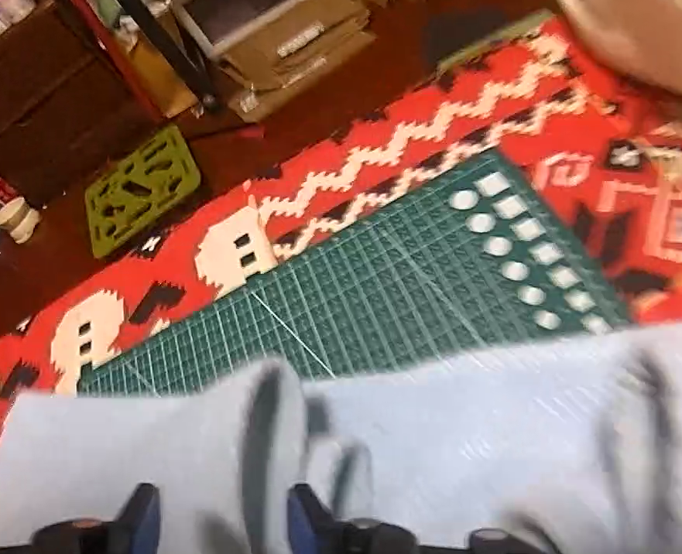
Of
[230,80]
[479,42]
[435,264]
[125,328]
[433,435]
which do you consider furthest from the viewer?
[230,80]

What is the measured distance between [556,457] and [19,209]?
5.547ft

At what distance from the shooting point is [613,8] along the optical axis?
291mm

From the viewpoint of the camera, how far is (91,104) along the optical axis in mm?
1433

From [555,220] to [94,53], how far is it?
140.7cm

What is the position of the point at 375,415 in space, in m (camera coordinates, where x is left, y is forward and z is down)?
(-0.015, 0.236, 0.057)

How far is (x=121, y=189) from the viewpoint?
51.33 inches

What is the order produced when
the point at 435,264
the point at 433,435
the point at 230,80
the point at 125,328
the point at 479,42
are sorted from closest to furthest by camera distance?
the point at 433,435 → the point at 435,264 → the point at 125,328 → the point at 479,42 → the point at 230,80

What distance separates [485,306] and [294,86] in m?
1.195

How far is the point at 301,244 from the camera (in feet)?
1.097

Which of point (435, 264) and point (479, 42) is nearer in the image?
point (435, 264)

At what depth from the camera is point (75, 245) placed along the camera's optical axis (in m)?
1.379

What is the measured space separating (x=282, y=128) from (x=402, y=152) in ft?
3.224

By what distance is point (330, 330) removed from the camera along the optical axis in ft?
0.946

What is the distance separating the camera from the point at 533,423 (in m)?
0.201

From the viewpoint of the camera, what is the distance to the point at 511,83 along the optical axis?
34.6 centimetres

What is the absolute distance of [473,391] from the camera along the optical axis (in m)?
0.222

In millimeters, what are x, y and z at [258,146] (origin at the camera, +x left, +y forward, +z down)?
(177, 1272, -298)

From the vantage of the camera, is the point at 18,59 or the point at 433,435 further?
the point at 18,59

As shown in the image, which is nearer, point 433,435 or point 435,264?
point 433,435

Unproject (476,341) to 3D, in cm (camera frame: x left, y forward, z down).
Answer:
(-6.2, 25.5, 2.8)

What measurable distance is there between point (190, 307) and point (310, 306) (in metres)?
0.082

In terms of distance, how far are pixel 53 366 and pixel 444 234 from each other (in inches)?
10.60
